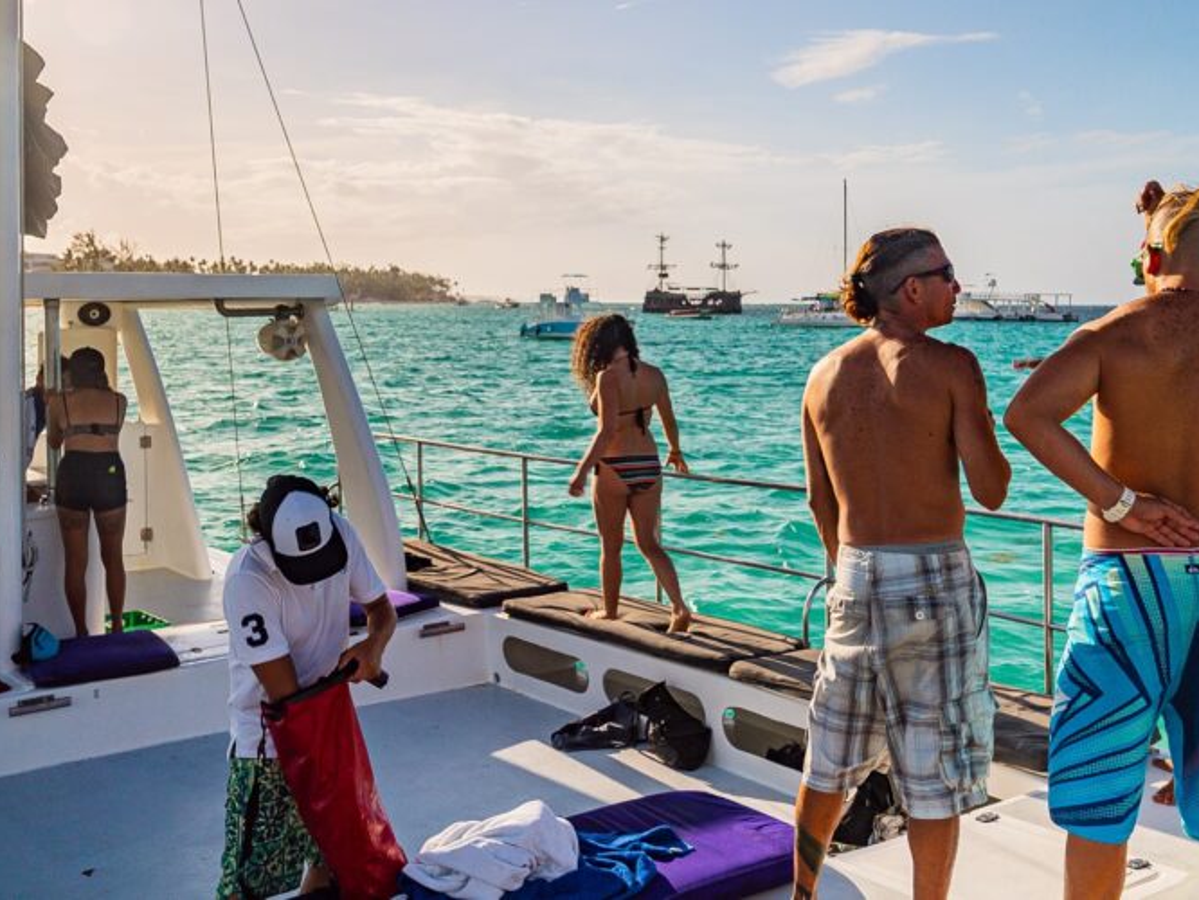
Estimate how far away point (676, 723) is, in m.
5.75
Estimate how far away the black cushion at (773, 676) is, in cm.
558.2
